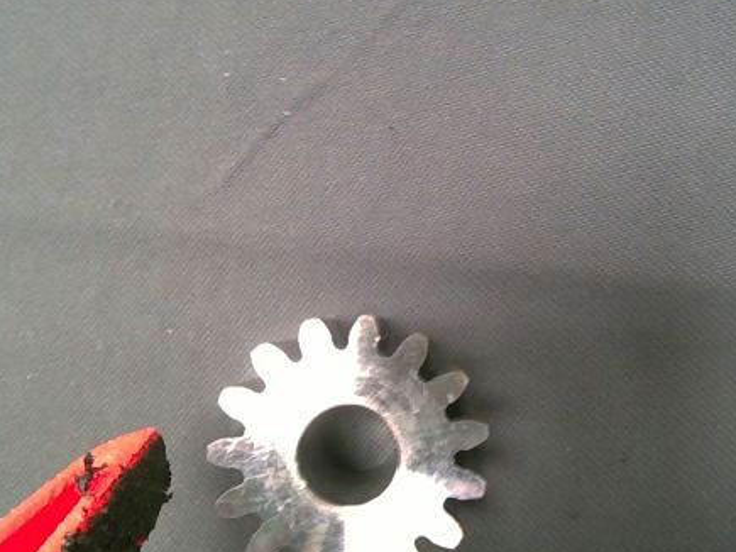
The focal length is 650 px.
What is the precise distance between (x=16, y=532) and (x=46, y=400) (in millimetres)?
55

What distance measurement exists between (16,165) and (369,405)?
0.269ft

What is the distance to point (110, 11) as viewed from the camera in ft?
0.420

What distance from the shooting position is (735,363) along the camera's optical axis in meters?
0.115

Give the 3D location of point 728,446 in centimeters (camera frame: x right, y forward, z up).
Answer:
(6.7, 11.4, -3.2)

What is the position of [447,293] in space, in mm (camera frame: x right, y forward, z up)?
(15, 120, -3)

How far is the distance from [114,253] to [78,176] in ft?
0.052

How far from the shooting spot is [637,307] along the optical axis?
0.384ft

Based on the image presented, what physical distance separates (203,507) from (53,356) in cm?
3.9

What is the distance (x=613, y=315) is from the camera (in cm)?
11.7

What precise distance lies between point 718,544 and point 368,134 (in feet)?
0.329

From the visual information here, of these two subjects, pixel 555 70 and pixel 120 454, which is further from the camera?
pixel 555 70

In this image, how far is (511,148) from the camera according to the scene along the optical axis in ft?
0.396

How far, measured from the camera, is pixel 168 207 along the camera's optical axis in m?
0.125

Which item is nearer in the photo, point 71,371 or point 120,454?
point 120,454

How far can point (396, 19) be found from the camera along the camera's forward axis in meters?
0.124

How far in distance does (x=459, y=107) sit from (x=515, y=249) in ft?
0.095

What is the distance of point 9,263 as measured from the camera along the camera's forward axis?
0.127 m

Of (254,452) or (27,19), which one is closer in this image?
(254,452)

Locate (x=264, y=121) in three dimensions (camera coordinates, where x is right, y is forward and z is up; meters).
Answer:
(-0.019, 0.125, 0.029)

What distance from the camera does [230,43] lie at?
0.126 m
